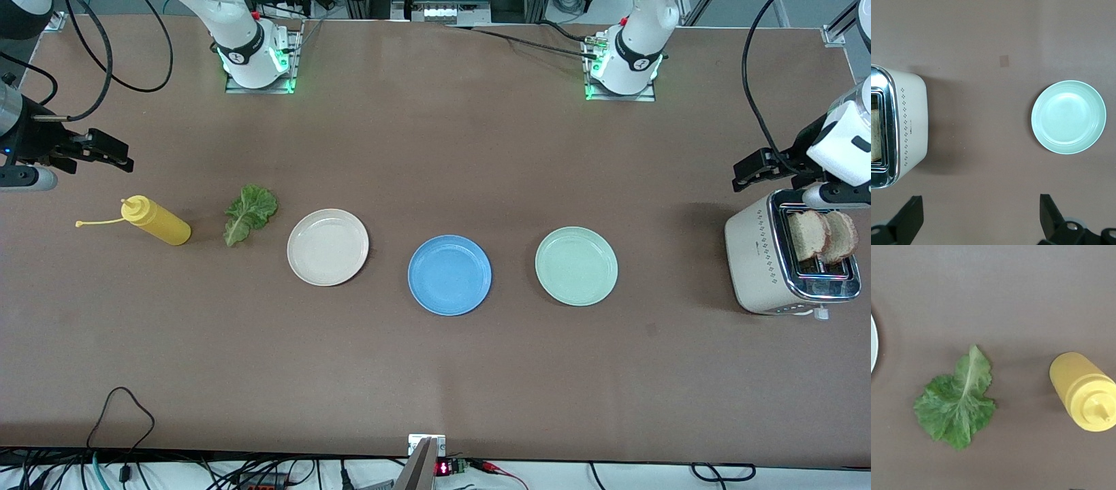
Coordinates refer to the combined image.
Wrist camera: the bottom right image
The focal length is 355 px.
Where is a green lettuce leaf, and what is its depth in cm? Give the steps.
Position in the image: (957, 400)
Edge pixels: (928, 432), (991, 374)
Apparent size = sqrt((991 - 928)^2 + (432 - 374)^2) = 86 px
Physical size: about 14.1 cm
Depth = focal length * physical size / apparent size = 355 * 14.1 / 86 = 58.2 cm
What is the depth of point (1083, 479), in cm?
59.5
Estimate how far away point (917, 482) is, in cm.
60.5
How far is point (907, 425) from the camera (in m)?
0.581
